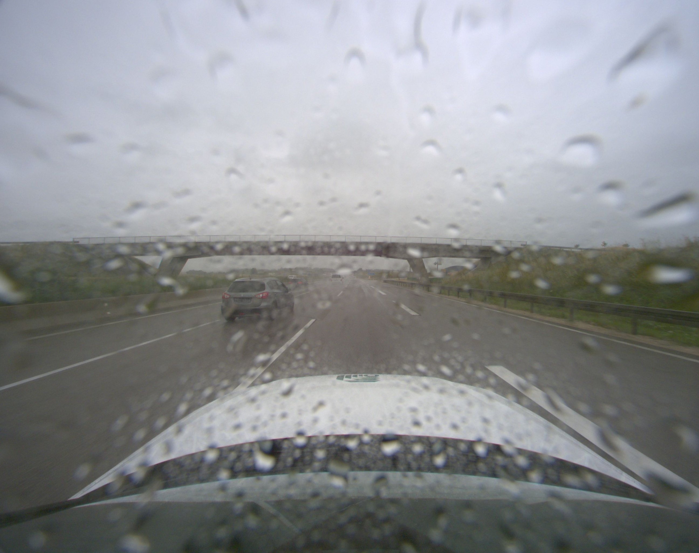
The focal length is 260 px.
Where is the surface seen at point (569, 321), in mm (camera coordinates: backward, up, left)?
(-8791, -1535, -7239)

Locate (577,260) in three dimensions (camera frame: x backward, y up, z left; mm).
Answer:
(-16688, 876, -14211)

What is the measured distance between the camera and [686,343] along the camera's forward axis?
591 centimetres

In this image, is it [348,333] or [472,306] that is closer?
[348,333]

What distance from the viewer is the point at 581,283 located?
1371cm

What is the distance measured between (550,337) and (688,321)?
2.46 meters

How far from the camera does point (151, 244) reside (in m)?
42.6

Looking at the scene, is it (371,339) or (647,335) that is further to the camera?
(647,335)

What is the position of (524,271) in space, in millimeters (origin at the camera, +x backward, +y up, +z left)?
(-19727, 254, -12849)

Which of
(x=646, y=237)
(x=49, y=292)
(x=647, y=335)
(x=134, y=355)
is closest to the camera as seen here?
(x=134, y=355)

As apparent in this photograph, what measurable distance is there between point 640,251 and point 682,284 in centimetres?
499

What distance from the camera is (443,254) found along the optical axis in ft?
144

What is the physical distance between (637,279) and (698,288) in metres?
2.09

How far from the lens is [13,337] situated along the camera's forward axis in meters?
7.56

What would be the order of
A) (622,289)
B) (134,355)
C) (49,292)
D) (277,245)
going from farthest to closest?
(277,245) → (622,289) → (49,292) → (134,355)

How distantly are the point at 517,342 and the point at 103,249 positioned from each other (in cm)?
5971

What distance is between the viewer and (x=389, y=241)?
42.7m

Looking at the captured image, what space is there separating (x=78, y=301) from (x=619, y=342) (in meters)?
16.2

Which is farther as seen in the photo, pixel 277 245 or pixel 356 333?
pixel 277 245

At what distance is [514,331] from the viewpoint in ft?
23.3

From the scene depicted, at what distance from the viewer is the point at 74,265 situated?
38487 millimetres

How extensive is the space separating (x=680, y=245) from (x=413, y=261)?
32.6 m

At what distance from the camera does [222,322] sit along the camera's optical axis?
7001 mm
